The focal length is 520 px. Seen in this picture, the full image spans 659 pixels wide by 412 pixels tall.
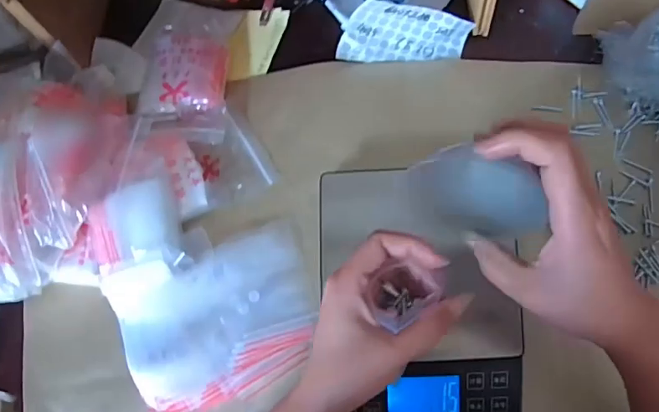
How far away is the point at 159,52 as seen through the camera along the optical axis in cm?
50.2

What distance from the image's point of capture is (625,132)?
453 millimetres

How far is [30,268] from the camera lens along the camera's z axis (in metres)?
0.41

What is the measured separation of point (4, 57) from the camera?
1.753ft

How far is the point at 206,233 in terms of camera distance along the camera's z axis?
1.506 feet

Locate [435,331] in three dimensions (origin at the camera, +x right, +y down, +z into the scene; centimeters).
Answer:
(6.2, 7.3, 29.2)

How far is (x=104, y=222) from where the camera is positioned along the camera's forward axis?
44.7 centimetres

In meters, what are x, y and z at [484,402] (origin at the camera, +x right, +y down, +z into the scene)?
(0.126, 0.159, 0.385)

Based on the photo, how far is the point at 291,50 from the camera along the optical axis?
1.754 feet

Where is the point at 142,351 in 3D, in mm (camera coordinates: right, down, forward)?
(-172, 126, 434)

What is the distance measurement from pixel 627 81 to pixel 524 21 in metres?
0.13

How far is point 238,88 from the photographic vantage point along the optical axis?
0.53 m

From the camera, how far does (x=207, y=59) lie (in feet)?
1.65

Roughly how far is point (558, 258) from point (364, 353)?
0.12 m
